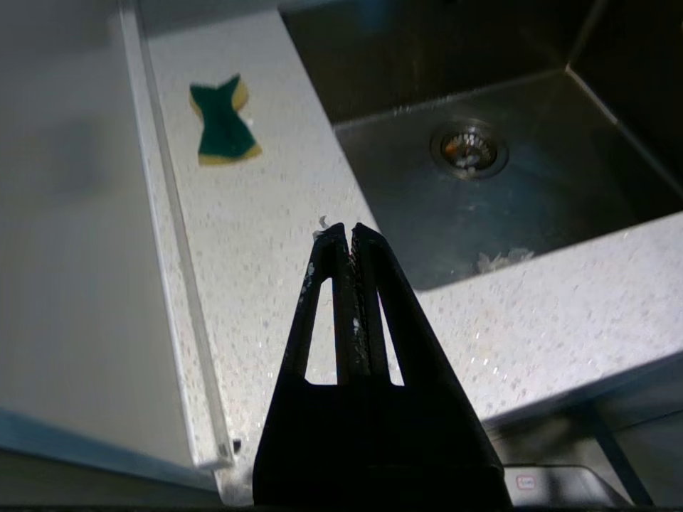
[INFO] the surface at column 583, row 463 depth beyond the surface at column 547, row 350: 70 centimeters
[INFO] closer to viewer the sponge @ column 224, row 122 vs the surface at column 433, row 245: the sponge @ column 224, row 122
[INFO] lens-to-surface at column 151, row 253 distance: 32 centimeters
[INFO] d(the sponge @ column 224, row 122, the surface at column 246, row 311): 19 centimeters
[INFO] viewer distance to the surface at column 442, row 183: 72 centimeters
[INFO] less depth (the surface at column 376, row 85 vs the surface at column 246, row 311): the surface at column 246, row 311
